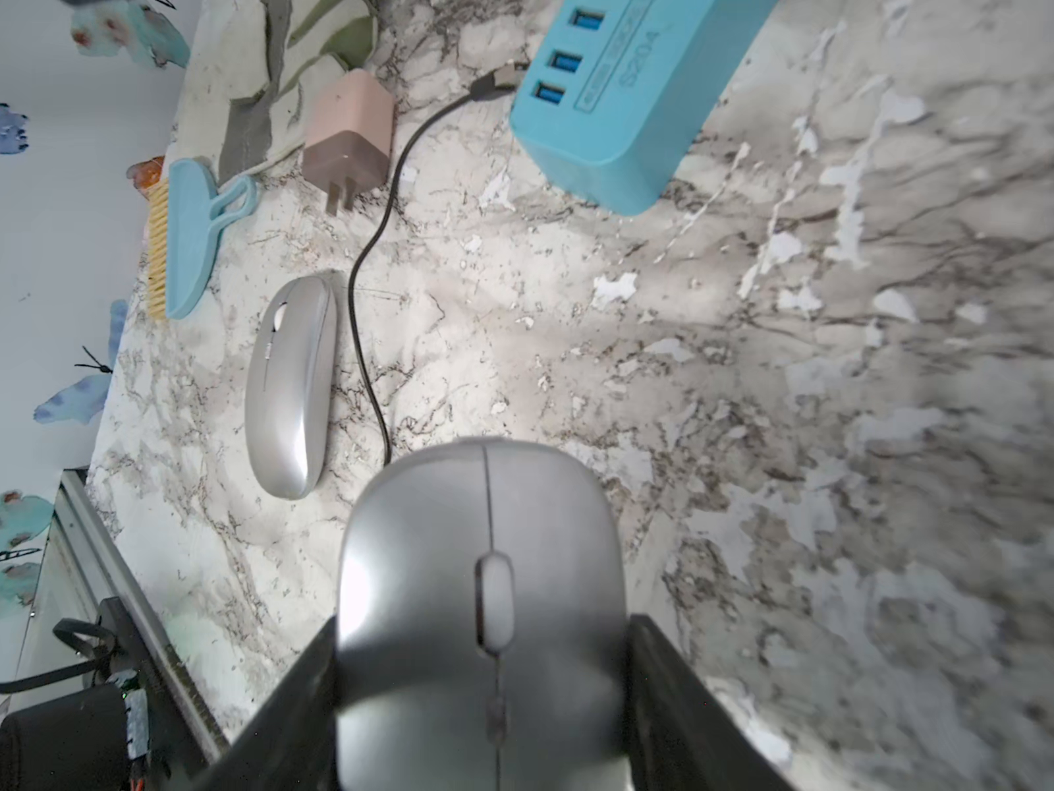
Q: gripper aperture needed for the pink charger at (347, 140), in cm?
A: Around 4.5 cm across.
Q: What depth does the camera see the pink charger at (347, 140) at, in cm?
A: The depth is 20.9 cm.
